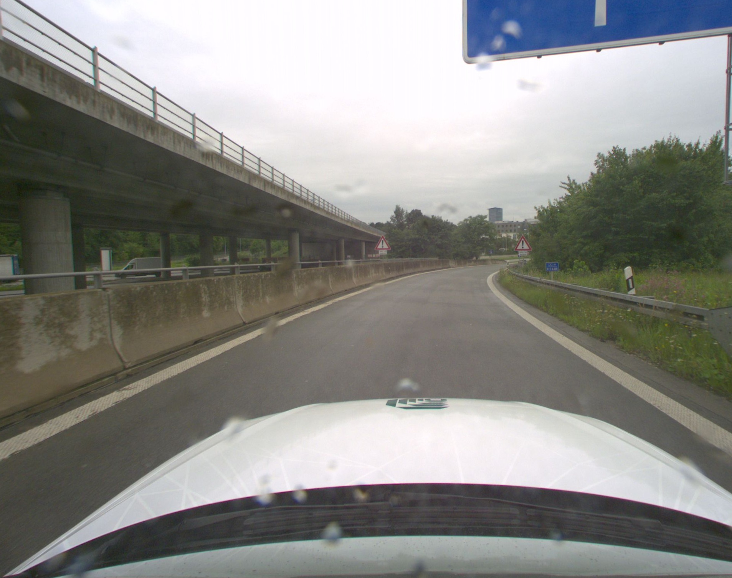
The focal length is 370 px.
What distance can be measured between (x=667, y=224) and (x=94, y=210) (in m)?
33.0

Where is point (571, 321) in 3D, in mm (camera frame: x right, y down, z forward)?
(4727, 741, 8110)

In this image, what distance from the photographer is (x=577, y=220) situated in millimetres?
21023

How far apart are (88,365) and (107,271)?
2.52 meters

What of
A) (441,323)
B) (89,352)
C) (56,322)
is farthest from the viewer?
(441,323)

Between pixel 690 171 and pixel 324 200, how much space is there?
30.9 meters

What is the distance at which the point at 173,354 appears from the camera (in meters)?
5.88

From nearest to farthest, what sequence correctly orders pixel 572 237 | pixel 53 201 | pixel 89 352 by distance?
pixel 89 352, pixel 53 201, pixel 572 237

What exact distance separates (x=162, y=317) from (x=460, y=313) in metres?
6.55

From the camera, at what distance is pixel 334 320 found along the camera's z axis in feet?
28.7

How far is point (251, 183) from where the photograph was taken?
63.9 ft

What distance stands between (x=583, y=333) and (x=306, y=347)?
5334 mm

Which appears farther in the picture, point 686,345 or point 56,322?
point 686,345

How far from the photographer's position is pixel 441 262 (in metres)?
42.0

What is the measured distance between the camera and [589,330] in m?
7.17

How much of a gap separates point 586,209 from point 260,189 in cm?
1829

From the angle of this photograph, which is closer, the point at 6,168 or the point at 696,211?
the point at 6,168

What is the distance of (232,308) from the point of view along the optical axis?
785 cm

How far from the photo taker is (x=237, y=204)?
23207 mm

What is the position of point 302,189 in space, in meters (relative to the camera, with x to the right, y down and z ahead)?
(-5.01, -8.02, 30.48)

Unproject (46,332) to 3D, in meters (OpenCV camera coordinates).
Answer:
(-3.21, 0.42, 4.29)

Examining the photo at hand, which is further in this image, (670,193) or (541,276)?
(670,193)

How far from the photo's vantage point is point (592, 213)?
19440 millimetres
